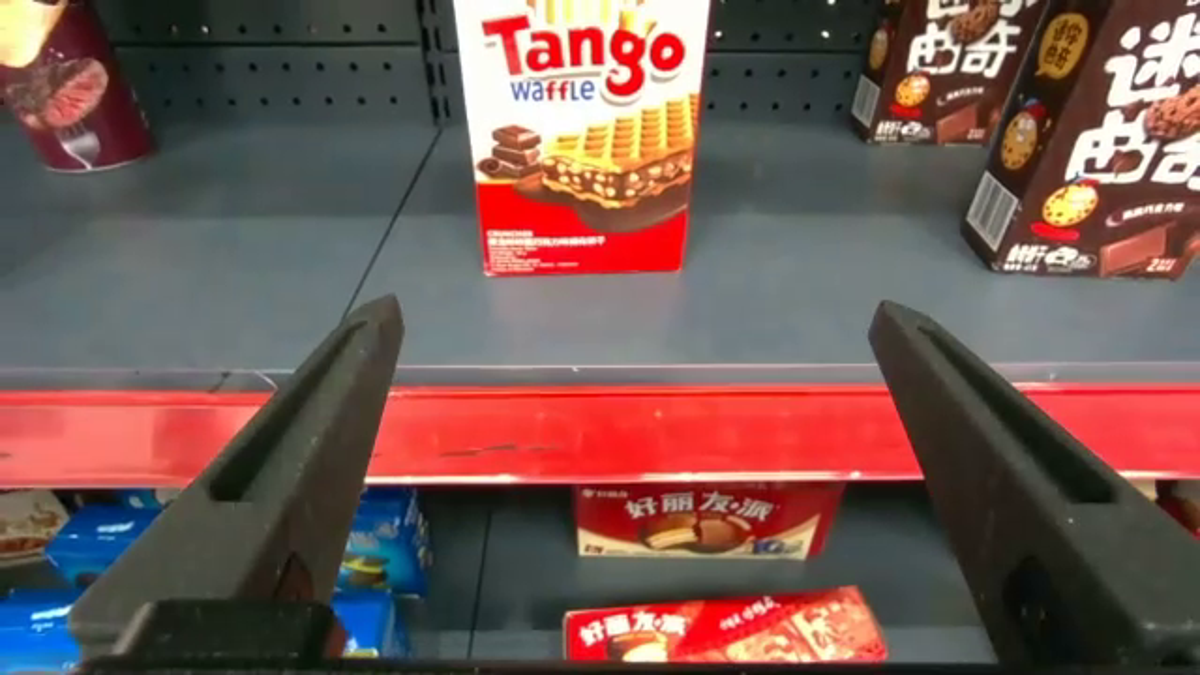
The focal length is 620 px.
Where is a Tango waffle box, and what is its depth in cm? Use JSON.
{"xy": [582, 132], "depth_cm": 25.9}
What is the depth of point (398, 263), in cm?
31.8
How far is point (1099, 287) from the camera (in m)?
0.295
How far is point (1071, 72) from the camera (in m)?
0.253
